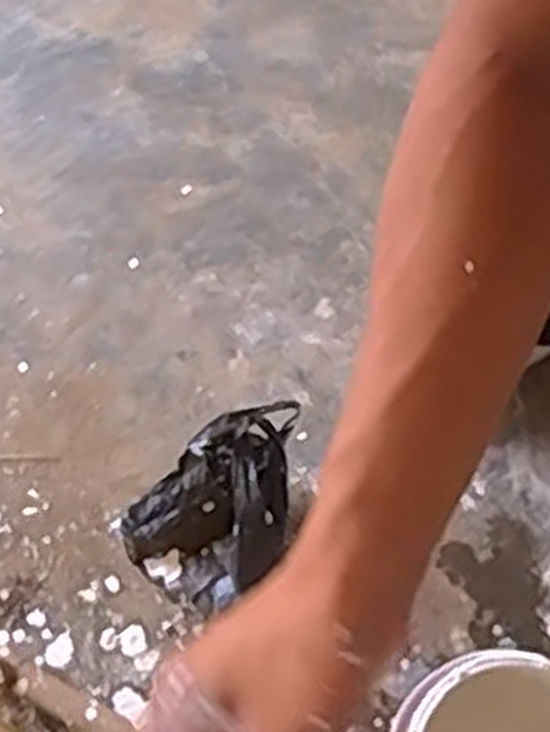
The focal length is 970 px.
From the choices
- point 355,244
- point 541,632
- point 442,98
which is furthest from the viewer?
point 355,244

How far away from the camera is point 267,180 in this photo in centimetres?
118.7

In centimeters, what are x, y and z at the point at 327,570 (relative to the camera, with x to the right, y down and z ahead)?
(2.0, 7.7, 39.9)

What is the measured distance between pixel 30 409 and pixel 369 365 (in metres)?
0.75

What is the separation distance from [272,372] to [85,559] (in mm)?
276

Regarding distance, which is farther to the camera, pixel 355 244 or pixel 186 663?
pixel 355 244

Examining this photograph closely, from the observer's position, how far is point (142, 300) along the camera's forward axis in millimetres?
1128

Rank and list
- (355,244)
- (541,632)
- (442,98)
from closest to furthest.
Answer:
(442,98)
(541,632)
(355,244)

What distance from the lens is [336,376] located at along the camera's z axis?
1.10m

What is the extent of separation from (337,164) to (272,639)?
88.9 centimetres

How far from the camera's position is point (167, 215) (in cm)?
115.2

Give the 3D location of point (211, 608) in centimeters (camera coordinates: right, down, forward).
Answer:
(-6.4, 23.2, 100.8)

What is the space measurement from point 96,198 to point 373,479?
0.84 m

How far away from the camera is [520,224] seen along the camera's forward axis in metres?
0.39

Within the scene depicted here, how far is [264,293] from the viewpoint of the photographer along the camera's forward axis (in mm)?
1138

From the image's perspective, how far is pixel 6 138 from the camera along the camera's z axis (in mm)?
1183

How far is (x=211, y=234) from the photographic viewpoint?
115.8 cm

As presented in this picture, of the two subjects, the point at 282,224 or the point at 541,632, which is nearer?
the point at 541,632

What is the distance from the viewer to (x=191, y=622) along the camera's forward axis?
1.01 meters

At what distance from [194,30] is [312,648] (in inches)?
39.91

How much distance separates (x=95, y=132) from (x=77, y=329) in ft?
0.85

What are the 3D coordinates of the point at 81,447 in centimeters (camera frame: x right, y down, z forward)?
(-21.0, 8.5, 107.7)

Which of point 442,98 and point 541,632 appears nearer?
point 442,98
